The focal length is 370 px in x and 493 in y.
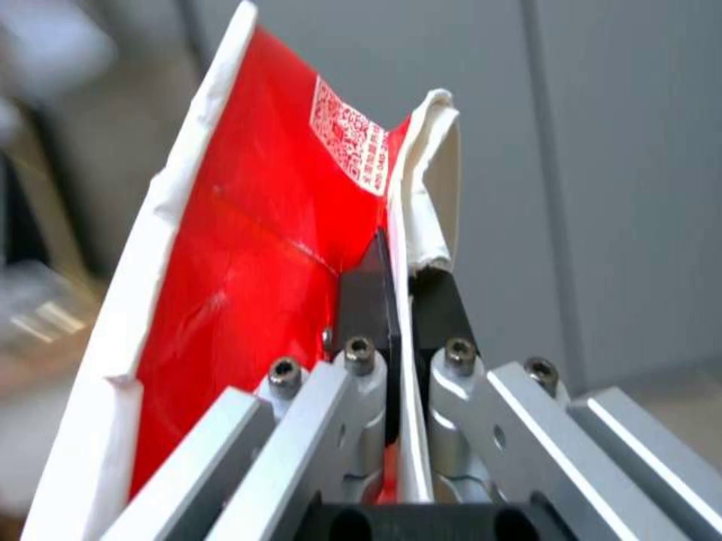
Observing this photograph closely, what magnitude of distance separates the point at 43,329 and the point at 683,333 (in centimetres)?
112.0

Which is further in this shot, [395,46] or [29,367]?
[395,46]

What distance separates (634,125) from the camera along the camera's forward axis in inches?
25.68

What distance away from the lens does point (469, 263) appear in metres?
0.74

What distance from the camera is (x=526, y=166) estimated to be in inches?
27.27

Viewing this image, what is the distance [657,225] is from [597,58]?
25.9 centimetres

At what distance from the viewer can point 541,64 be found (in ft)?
2.15

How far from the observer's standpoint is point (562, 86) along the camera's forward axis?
0.66 metres

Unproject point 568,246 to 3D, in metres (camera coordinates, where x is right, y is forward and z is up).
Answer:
(0.399, 0.709, 0.030)

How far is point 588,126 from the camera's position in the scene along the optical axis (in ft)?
2.18

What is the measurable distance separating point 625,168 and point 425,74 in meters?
0.39

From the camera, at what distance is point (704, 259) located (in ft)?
2.22

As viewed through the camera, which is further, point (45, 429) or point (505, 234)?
point (505, 234)

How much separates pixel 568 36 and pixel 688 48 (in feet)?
0.63

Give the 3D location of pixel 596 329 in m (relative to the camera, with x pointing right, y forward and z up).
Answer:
(0.468, 0.730, -0.093)

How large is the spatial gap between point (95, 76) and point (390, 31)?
0.60 m

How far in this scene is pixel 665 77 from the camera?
632 mm

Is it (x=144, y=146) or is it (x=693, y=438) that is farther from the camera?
(x=144, y=146)

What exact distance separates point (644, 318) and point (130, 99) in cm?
108.3

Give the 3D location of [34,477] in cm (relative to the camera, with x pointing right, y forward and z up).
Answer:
(-47.7, 53.3, -23.1)

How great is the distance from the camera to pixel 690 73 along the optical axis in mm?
625
